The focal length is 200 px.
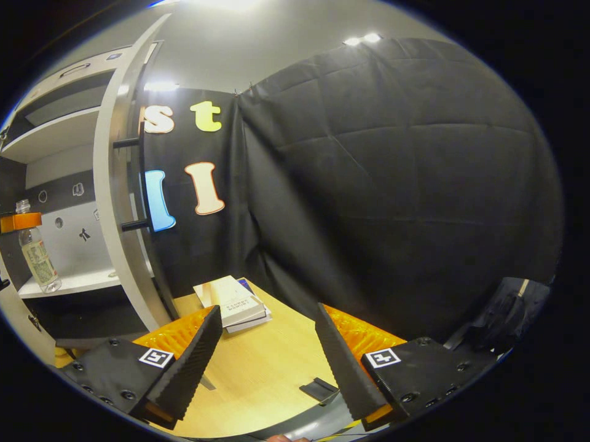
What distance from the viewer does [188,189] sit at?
83.8cm

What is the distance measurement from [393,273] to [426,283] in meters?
0.146

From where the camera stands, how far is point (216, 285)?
680 millimetres

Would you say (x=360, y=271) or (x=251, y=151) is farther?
(x=251, y=151)

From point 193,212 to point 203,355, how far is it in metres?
0.904

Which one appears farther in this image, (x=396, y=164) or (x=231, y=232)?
(x=231, y=232)

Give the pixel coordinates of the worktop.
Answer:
[256, 374]

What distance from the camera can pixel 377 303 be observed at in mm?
713

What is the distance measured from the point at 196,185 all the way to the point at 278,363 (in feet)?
3.080

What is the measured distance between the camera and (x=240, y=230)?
1.059 m

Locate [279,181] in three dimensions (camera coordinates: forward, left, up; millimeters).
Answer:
(966, 73, 229)

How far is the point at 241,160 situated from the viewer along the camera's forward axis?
1.061 metres

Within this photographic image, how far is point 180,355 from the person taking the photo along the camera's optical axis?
6.2 centimetres

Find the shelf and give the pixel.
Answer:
(78, 281)

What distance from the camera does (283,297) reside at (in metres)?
1.076

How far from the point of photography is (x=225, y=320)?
1.646ft

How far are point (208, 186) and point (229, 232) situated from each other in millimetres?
304

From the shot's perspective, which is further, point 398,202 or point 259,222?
point 259,222

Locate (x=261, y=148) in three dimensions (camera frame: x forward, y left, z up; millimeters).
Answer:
(993, 175, 454)
